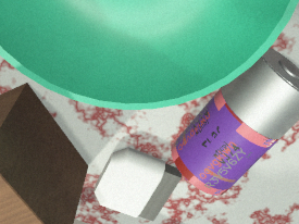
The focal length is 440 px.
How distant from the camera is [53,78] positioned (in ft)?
0.57

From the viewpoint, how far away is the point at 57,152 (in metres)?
0.20

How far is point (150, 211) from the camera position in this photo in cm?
23.1

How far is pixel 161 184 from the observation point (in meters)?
0.22

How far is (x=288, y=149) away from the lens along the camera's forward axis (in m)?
0.22

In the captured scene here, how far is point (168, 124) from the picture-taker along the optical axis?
21.2cm
